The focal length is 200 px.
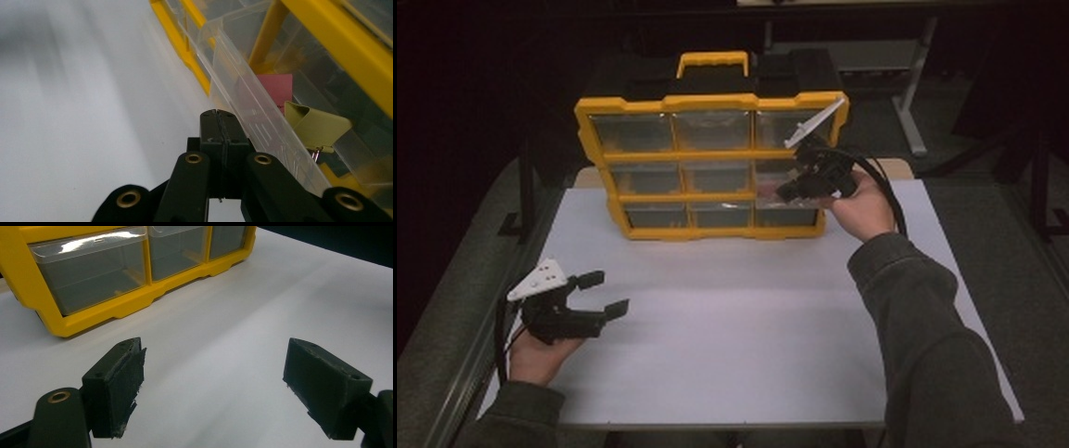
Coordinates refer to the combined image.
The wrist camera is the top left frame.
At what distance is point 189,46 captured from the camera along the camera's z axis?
11.44 inches

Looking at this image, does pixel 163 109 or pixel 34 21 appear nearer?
pixel 163 109

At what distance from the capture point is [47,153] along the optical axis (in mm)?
274

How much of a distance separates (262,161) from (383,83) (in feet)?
0.176

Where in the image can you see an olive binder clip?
[314, 125]

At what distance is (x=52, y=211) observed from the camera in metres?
0.246

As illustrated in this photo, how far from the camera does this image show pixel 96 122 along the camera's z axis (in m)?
0.291

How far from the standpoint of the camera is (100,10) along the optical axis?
0.377 meters

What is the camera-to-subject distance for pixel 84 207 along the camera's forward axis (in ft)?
0.813

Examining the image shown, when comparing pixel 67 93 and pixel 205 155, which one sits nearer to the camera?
pixel 205 155

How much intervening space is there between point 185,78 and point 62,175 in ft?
0.711

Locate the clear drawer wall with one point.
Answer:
(250, 101)

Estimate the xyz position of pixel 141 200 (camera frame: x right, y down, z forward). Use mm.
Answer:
(-15, 25, 56)

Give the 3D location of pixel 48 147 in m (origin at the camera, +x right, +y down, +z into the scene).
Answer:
(-0.204, 0.051, 0.277)

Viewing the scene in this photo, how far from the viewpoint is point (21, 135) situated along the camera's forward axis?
0.283 metres

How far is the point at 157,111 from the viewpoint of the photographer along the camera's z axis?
0.977ft

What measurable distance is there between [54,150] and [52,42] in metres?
0.194

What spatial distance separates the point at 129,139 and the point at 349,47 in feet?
0.861
